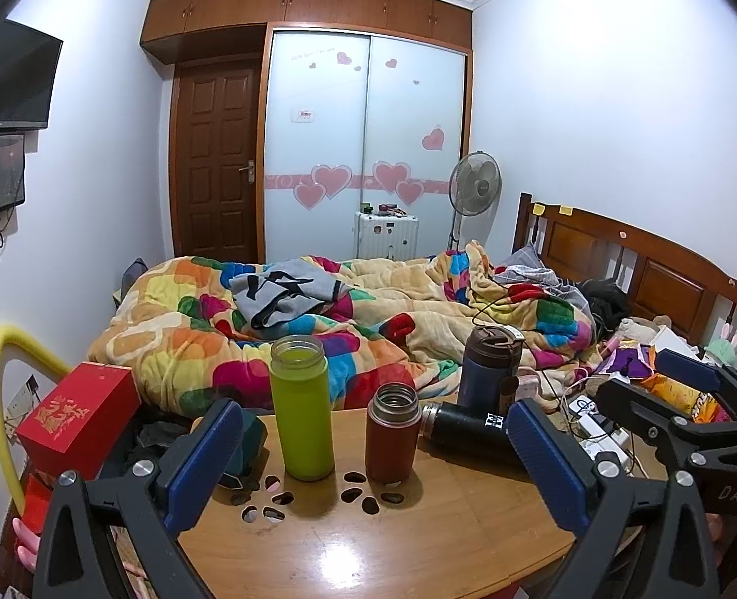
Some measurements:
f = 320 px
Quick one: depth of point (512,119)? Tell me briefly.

Seen from the camera, point (512,119) lies at a depth of 1.673 metres.

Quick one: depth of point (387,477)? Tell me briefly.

Seen from the camera, point (387,477) lies at a depth of 0.344 metres.

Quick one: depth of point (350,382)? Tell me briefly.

Seen from the camera, point (350,382) lies at a depth of 0.661 metres.

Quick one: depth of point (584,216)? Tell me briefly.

Seen from the camera, point (584,216) lies at a depth of 1.239 metres.

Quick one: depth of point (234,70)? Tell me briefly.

Seen from the camera, point (234,70) lies at a depth of 2.075 metres.

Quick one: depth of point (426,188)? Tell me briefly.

Seen from the camera, point (426,188) lies at a depth of 2.308 metres.

